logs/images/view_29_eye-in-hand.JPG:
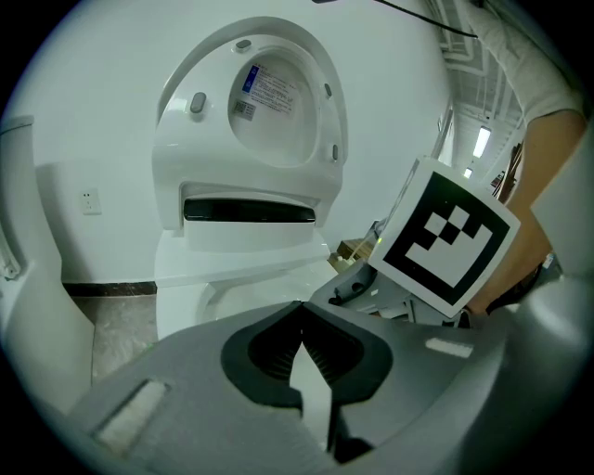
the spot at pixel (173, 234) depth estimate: 20.9 cm
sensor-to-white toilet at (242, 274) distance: 25.5 cm
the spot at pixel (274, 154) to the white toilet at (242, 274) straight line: 27.5 cm
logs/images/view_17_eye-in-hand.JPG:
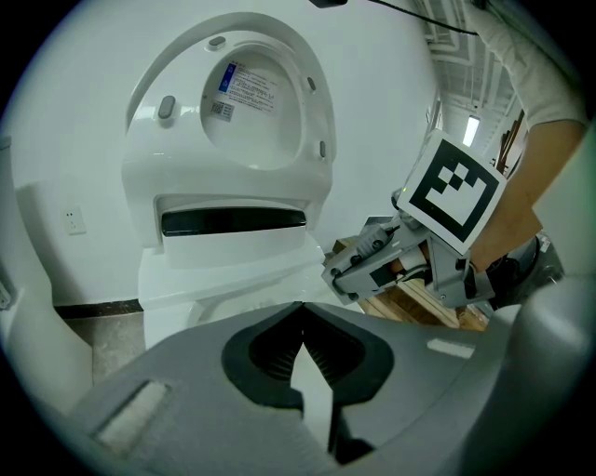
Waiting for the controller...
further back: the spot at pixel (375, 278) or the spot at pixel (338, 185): the spot at pixel (338, 185)
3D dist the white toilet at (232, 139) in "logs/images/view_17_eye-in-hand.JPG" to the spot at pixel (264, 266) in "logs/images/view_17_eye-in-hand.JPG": 26.6 cm
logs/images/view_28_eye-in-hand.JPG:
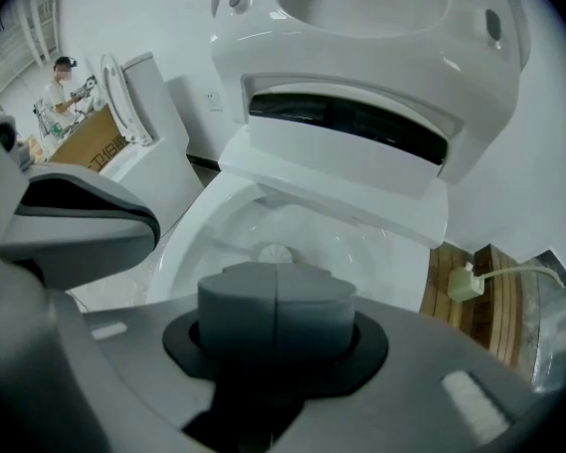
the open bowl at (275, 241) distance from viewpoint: 36.8 cm
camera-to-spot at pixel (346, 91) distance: 13.7 cm
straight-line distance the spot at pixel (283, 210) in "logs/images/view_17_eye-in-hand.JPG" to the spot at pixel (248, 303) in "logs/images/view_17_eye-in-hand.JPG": 25.5 cm
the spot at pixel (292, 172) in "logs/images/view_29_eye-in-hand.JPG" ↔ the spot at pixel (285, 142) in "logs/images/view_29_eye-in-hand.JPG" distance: 11.5 cm
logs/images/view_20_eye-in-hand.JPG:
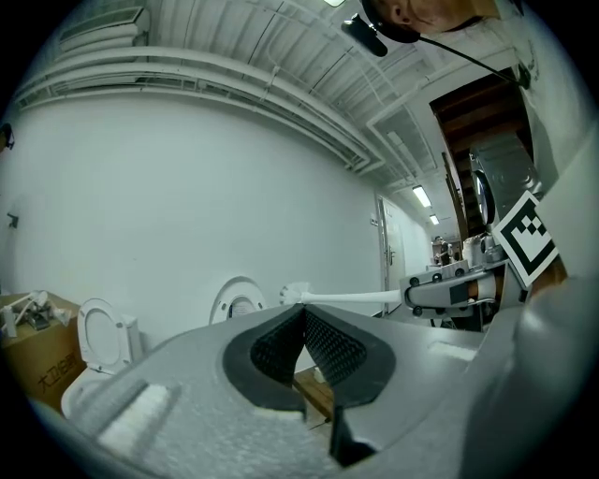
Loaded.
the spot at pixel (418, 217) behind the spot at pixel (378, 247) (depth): 179.4 cm
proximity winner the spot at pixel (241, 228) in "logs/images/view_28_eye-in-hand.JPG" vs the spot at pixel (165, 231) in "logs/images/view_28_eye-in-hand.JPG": the spot at pixel (241, 228) in "logs/images/view_28_eye-in-hand.JPG"
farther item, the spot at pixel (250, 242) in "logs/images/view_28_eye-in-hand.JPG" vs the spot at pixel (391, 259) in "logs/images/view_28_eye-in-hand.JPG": the spot at pixel (250, 242) in "logs/images/view_28_eye-in-hand.JPG"
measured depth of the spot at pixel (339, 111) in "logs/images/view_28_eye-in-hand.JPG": 15.1 cm
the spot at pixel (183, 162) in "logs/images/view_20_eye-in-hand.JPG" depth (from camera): 78.3 cm
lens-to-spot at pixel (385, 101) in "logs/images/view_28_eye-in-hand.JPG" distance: 12.5 cm
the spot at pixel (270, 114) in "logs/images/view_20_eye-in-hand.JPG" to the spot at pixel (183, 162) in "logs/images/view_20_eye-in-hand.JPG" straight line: 92.3 cm
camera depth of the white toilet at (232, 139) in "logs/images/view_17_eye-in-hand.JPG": 23.5 cm
